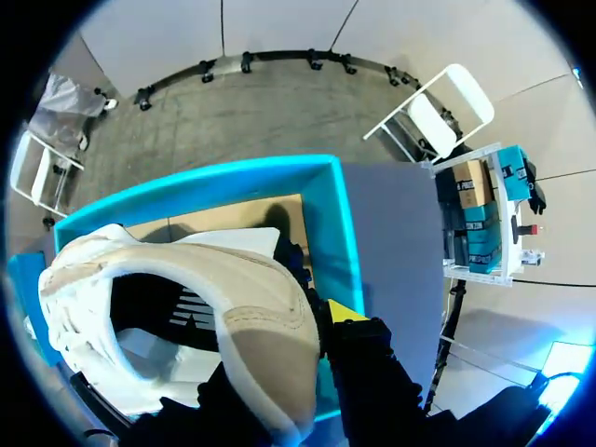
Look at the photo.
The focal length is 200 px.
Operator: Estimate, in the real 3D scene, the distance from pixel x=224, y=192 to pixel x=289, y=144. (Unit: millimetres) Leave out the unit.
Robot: 1002
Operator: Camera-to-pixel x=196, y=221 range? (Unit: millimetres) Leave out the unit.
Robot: 253
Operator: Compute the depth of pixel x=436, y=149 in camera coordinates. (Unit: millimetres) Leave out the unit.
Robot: 861
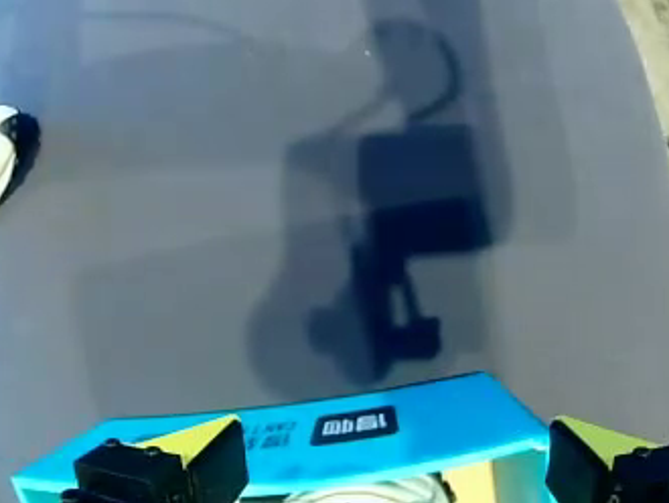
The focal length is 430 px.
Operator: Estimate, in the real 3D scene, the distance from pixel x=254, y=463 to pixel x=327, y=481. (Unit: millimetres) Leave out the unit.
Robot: 56
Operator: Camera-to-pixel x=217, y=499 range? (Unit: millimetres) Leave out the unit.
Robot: 89
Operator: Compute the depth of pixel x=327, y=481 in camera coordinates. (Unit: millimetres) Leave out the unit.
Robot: 200
